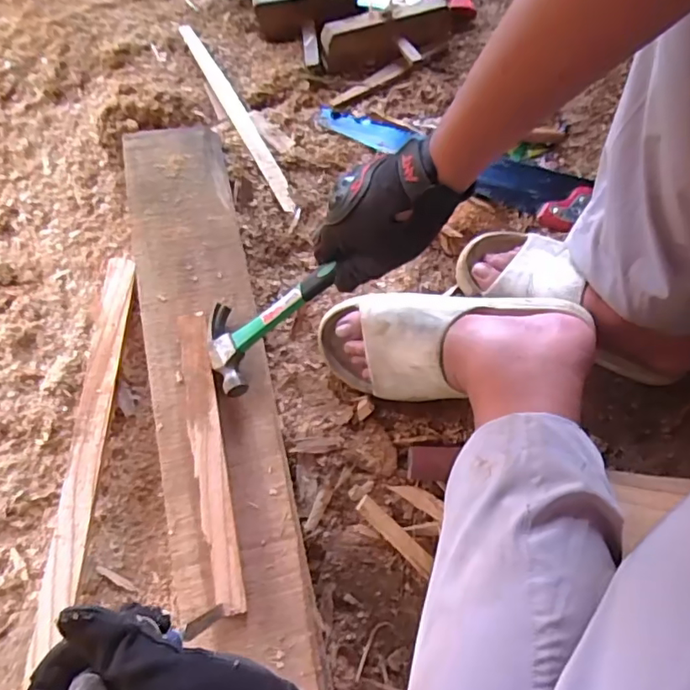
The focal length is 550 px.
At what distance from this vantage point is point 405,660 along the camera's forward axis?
548 mm

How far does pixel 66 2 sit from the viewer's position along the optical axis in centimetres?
84.2

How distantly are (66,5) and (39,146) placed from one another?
244mm

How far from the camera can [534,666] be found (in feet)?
1.07

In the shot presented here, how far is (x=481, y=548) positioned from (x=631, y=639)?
0.342 feet

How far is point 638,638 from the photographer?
0.32m

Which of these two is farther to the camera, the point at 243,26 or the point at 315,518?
the point at 243,26

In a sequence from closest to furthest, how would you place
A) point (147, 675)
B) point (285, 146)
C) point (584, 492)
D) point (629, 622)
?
point (147, 675) → point (629, 622) → point (584, 492) → point (285, 146)

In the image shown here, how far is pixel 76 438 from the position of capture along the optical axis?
2.027ft

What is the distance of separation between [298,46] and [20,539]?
72.0 centimetres

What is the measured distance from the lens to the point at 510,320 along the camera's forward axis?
52.0 centimetres

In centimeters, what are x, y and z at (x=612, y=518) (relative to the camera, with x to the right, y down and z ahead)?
(19.9, 12.9, 40.2)

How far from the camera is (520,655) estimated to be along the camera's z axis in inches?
13.06

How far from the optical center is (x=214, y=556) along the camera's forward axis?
0.51 m

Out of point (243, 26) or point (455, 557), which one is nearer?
point (455, 557)

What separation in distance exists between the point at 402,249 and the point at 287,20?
540mm

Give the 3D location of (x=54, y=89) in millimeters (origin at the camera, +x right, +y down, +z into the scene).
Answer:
(-412, -363, 796)

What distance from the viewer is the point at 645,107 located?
1.502 feet

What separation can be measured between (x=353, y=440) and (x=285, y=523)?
4.60 inches

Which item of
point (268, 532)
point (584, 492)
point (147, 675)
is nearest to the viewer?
point (147, 675)

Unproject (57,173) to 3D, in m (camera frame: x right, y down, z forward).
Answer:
(-0.386, -0.231, 0.754)

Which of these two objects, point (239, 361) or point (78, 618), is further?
point (239, 361)

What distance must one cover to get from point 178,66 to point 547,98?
60.3cm
